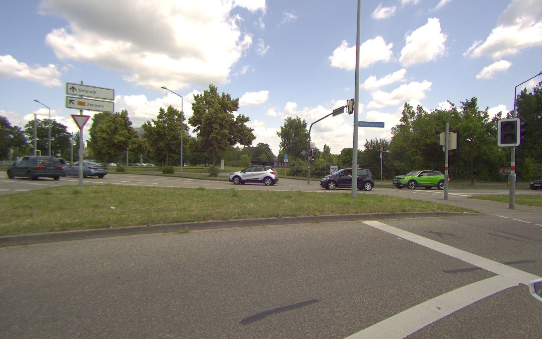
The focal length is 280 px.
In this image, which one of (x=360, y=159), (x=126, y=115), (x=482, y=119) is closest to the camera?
(x=482, y=119)

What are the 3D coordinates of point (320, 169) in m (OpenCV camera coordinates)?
(5.95, -0.22, 34.56)

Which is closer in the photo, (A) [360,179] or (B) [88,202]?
(B) [88,202]

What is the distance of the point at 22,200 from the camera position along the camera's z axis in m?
7.59

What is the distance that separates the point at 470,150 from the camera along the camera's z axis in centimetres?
2693

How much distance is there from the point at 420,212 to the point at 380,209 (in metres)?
1.39

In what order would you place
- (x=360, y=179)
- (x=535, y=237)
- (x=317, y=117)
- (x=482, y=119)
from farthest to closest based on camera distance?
(x=482, y=119)
(x=317, y=117)
(x=360, y=179)
(x=535, y=237)

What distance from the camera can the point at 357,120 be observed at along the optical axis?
10735mm

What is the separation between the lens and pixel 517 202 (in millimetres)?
11260

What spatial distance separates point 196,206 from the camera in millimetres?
7353

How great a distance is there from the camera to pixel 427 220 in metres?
7.38

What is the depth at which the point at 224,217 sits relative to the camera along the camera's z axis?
6312 millimetres

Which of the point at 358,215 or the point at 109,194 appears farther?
the point at 109,194

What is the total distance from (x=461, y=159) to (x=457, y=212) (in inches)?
1163

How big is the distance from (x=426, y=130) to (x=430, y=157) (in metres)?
5.96

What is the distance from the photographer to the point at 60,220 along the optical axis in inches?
210

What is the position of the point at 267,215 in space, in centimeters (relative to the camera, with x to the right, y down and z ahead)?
(-14, 100, 669)

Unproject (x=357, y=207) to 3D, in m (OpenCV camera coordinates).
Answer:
(2.38, 0.97, 7.88)

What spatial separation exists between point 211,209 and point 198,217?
68 cm

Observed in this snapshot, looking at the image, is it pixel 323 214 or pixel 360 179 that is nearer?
pixel 323 214

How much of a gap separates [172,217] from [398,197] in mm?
8287

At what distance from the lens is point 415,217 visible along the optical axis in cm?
766

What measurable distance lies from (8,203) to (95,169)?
18.7 meters
